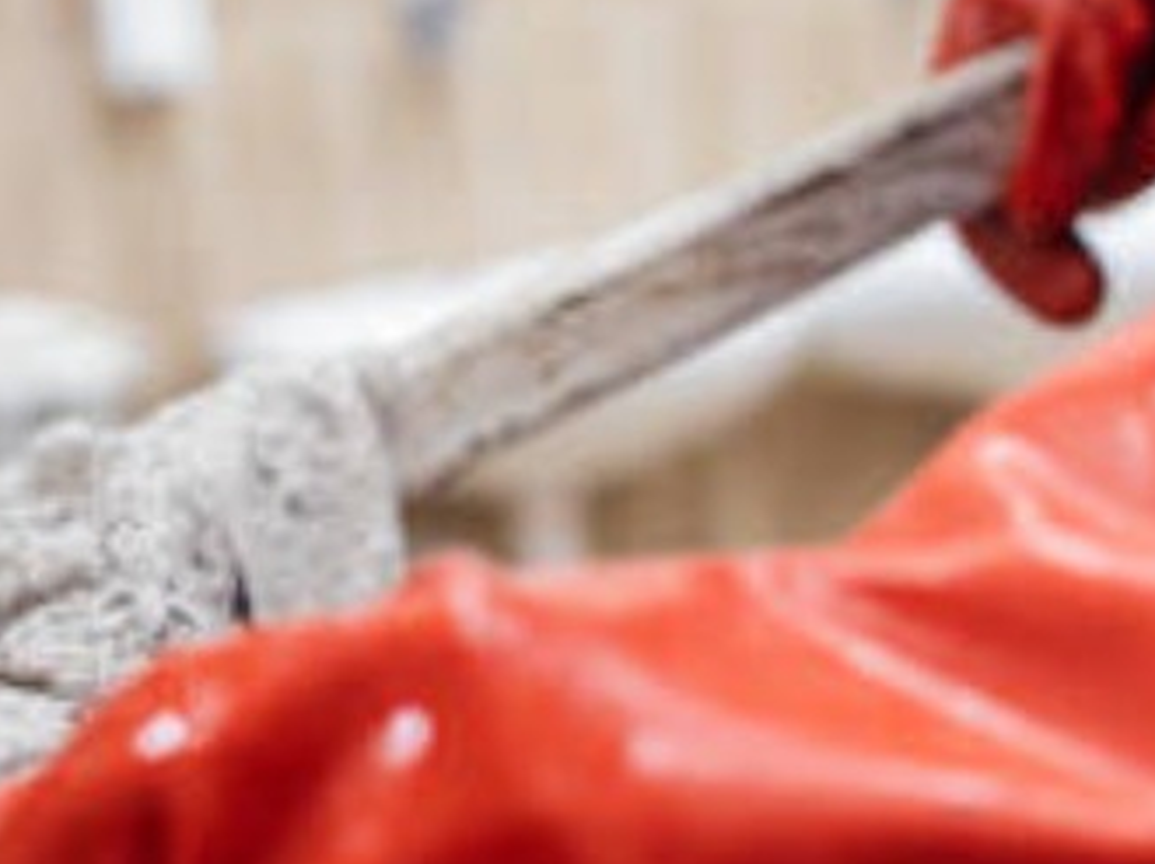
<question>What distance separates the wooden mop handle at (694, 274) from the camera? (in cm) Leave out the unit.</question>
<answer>84.5</answer>
